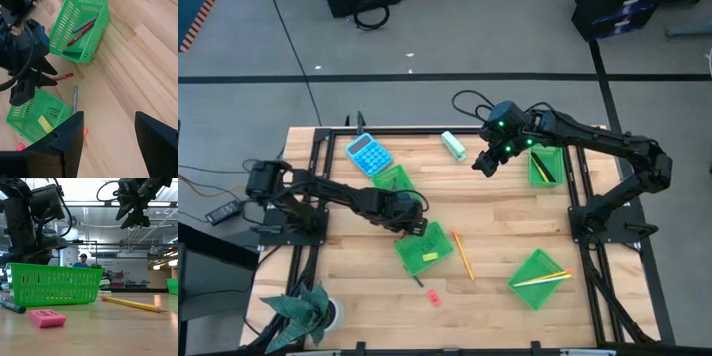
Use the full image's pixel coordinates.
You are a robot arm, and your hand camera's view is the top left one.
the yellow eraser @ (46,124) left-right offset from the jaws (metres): 0.134 left
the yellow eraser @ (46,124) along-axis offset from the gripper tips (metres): 0.249
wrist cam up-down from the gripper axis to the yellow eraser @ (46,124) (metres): 0.167 down
